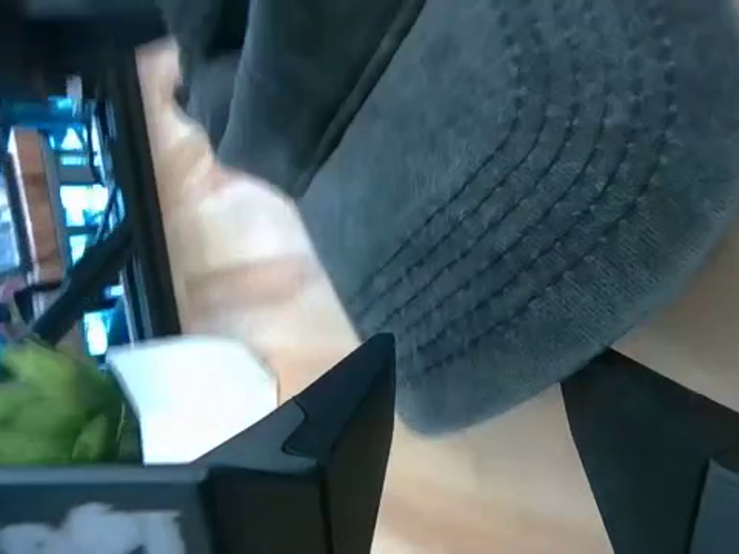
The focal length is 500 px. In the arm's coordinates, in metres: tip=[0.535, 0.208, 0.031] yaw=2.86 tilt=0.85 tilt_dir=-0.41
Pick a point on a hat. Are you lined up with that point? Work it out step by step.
Hat: at (505, 140)
Spot straight below the gripper: (525, 349)
Error right in the picture ≈ -0.014 m
Error up in the picture ≈ 0.047 m
Picture right, in the arm's axes = (cos(yaw), sin(yaw)) = (cos(2.86), sin(2.86)) = (-0.961, 0.278)
Picture up, in the arm's axes = (-sin(yaw), cos(yaw)) = (-0.278, -0.961)
Move = error right × picture right + error up × picture up = -0.014 × (-0.961, 0.278) + 0.047 × (-0.278, -0.961) = (0.000, -0.049) m
New position = tip + move = (0.535, 0.208) + (0.000, -0.049) = (0.535, 0.159) m
Length of the move = √(0.000² + (-0.049)²) = 0.049 m
Lined up (within 0.02 m)? 0.049 ≥ 0.02, so no
